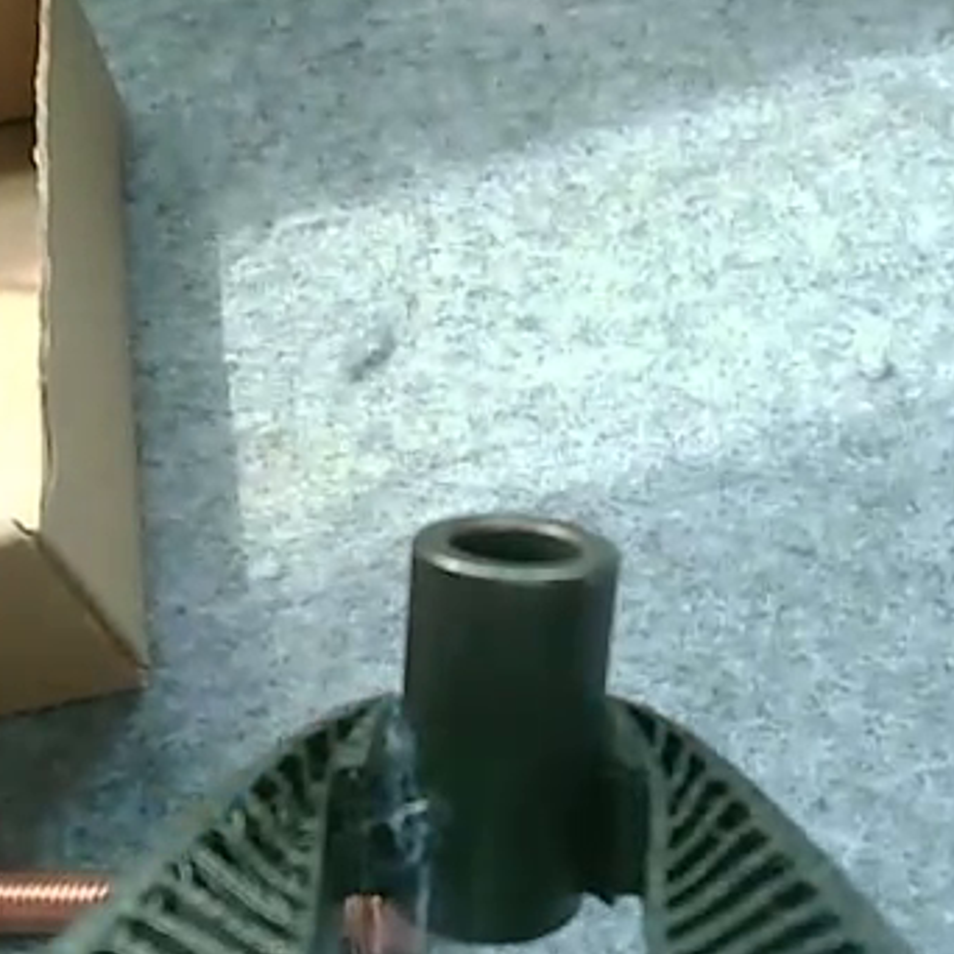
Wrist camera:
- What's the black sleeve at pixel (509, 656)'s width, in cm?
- Around 1.9 cm across.
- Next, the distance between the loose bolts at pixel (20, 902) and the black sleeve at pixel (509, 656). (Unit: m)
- About 0.123 m apart.
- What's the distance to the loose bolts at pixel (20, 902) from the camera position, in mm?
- Estimated at 193 mm.
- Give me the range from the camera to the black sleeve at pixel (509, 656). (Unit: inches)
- Estimated at 4.3 in.
